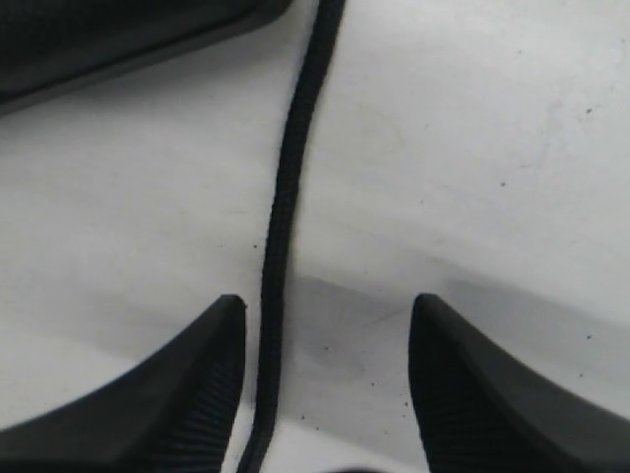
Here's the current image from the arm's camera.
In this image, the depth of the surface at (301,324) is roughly 15.5 cm.
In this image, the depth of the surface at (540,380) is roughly 7.9 cm.
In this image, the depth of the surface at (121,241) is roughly 15.6 cm.
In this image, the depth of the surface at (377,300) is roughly 14.9 cm.
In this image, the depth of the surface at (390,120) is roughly 13.5 cm.
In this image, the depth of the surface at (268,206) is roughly 14.6 cm.
